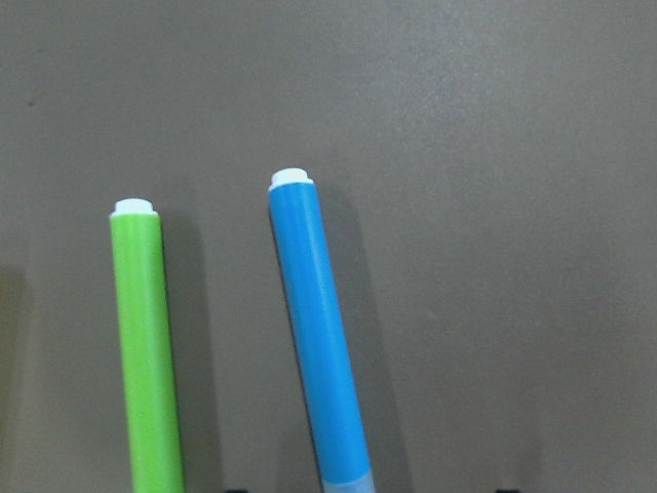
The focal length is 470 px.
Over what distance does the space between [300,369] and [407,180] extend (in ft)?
0.225

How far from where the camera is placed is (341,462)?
0.133 m

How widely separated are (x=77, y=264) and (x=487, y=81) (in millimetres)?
146

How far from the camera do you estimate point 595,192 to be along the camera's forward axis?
0.147m

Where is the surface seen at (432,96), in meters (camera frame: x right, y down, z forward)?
(0.034, -0.048, 0.153)

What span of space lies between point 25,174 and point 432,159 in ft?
0.448

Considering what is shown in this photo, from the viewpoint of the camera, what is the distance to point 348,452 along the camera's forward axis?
0.133 meters

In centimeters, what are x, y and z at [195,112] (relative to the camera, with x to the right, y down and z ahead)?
(-4.4, -4.4, 15.8)

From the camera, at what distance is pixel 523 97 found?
15.1 centimetres

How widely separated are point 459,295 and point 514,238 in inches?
0.97

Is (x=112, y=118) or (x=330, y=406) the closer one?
(x=330, y=406)

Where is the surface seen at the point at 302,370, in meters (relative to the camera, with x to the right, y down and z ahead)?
(-0.008, 0.037, 0.139)

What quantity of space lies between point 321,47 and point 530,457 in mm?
145

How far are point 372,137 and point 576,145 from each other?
64mm

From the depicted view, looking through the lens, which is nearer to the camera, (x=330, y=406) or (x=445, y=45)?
(x=330, y=406)

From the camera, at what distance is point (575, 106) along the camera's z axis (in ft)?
0.490

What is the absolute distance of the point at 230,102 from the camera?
0.157 m

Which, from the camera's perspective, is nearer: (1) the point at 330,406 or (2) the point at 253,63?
(1) the point at 330,406

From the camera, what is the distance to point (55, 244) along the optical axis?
6.21 inches

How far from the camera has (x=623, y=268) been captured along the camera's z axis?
14.5 cm

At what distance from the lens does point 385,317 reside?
14.8 centimetres
